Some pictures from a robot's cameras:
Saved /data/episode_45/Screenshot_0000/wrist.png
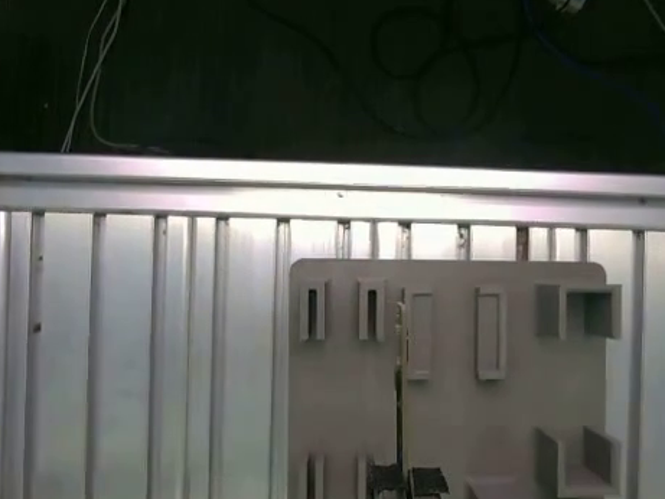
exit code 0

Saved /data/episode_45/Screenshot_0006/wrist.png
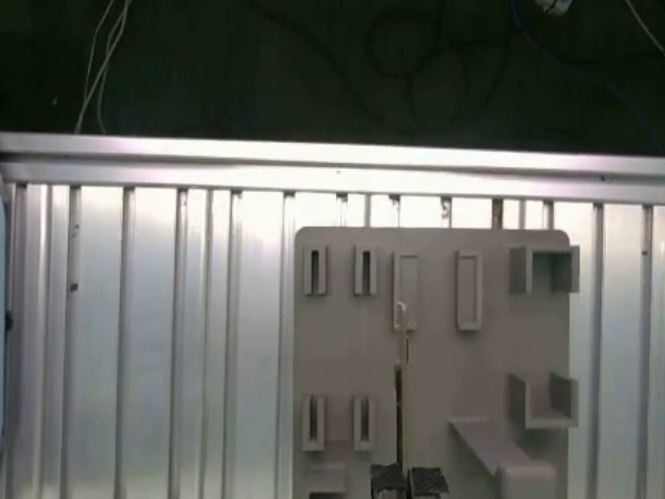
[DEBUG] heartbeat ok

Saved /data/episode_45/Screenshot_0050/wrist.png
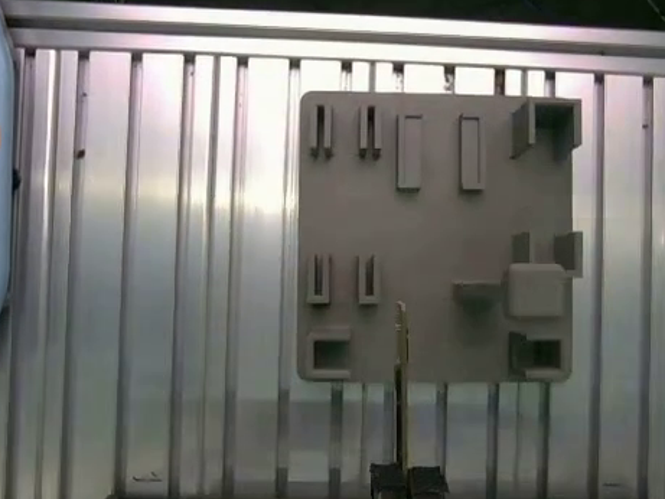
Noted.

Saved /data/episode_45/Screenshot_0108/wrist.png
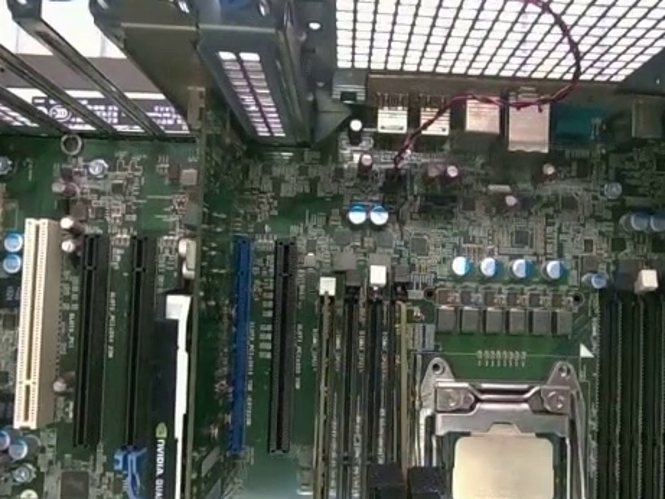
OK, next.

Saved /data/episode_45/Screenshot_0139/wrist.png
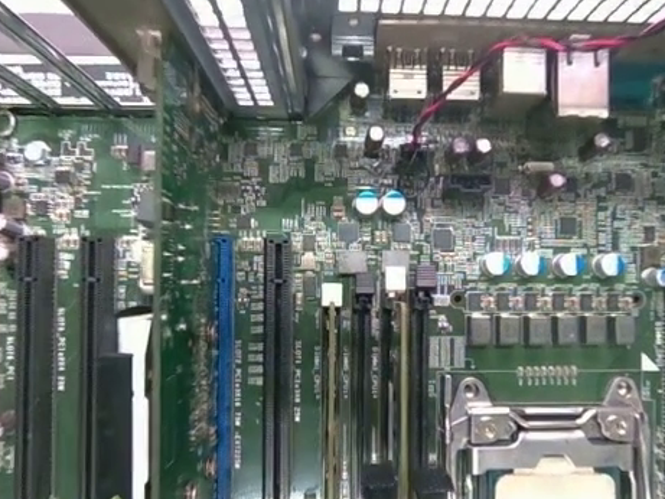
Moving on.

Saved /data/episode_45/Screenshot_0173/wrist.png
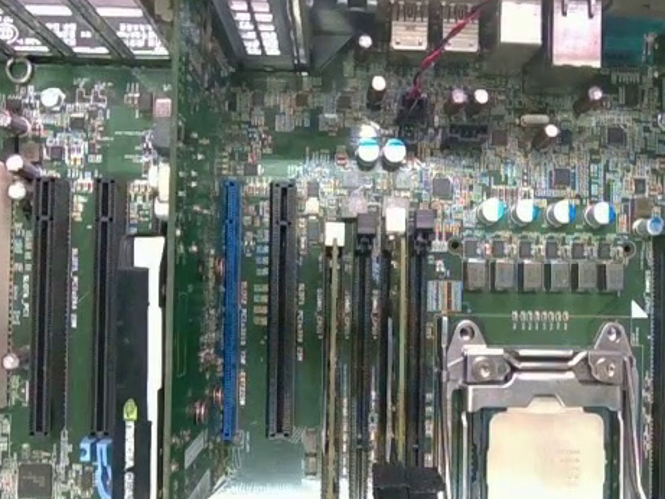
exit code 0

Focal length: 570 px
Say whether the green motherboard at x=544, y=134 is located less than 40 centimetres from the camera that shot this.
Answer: yes
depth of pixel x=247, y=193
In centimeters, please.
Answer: 21.2 centimetres
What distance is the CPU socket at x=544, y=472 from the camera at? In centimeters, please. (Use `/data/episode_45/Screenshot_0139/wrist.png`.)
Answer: 19.0 centimetres
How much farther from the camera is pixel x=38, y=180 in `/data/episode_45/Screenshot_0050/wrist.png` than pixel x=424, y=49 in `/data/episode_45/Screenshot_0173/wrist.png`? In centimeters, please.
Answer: 24.1 centimetres
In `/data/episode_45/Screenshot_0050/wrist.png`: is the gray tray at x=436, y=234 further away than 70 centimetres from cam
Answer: no
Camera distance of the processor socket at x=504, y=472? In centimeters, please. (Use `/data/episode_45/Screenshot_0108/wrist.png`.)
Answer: 23.5 centimetres
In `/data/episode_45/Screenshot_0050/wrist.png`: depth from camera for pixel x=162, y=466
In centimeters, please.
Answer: 42.4 centimetres
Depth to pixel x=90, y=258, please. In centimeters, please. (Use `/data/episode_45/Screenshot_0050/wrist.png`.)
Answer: 43.7 centimetres
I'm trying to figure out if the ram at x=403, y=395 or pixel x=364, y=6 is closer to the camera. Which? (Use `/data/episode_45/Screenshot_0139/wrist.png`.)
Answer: pixel x=364, y=6
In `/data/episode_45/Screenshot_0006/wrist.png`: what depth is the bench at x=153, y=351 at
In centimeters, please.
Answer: 43.1 centimetres
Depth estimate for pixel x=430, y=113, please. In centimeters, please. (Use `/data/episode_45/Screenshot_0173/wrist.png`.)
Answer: 21.3 centimetres
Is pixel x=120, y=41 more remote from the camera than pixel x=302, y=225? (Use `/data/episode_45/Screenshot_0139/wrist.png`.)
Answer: no
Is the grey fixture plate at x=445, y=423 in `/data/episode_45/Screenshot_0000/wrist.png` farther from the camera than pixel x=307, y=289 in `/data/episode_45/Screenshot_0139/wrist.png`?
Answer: yes
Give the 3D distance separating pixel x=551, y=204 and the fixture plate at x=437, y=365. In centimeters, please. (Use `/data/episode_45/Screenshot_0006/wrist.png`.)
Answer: 15.3 centimetres
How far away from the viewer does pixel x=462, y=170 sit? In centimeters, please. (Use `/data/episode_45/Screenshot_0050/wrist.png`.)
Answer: 42.1 centimetres
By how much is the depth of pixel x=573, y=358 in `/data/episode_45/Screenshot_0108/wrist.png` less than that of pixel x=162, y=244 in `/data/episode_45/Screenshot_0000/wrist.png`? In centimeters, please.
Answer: 13.8 centimetres
